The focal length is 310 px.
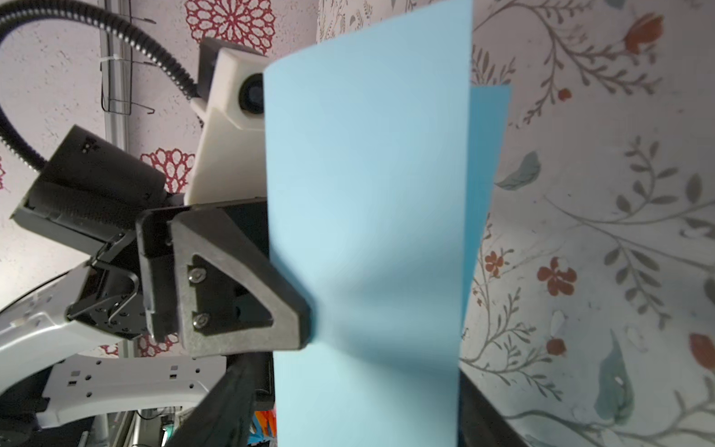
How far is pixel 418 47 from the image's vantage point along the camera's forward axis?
62mm

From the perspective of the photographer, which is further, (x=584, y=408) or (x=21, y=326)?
(x=21, y=326)

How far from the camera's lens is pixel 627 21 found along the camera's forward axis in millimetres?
116

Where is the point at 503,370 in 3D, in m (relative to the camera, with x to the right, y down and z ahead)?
(0.078, 0.074, 0.171)

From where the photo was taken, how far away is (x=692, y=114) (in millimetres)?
100

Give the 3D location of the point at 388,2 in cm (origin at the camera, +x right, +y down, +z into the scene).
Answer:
(3.1, -21.0, 29.8)

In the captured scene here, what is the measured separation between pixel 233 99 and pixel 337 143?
0.066m

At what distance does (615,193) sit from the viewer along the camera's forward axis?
121 millimetres

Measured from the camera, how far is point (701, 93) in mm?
99

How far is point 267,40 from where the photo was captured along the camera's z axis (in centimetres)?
62.0

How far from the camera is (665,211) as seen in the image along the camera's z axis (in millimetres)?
108

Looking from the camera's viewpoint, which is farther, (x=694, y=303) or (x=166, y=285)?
(x=166, y=285)

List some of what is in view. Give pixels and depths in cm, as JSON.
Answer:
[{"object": "paper", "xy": [366, 179], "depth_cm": 8.1}]

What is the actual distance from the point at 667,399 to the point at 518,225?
0.079 m

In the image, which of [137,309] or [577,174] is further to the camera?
[137,309]

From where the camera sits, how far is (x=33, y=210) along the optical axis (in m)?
0.161

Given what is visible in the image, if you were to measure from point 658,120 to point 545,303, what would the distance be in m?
0.081

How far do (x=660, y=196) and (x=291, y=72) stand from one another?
130mm
